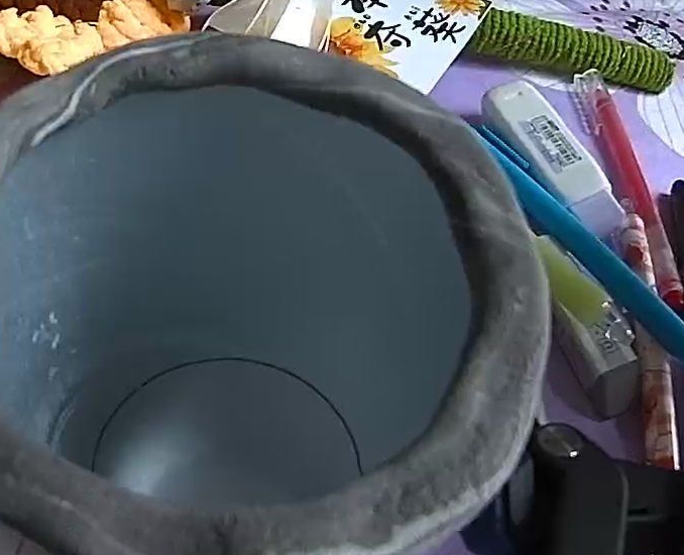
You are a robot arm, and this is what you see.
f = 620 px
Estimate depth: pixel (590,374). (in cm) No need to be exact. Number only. 17
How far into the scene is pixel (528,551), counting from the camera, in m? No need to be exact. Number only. 0.08
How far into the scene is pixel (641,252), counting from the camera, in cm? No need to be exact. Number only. 20
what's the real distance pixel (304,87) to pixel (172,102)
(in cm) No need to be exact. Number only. 2
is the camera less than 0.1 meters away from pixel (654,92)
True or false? false
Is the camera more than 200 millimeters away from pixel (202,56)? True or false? false
